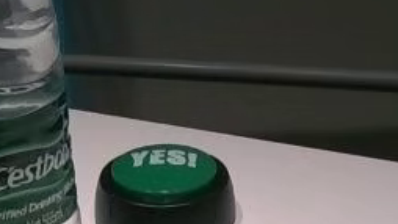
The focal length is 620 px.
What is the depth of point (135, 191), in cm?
34.6
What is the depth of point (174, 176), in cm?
35.7
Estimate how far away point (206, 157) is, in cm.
37.6
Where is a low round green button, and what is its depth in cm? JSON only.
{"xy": [169, 195], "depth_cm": 34.4}
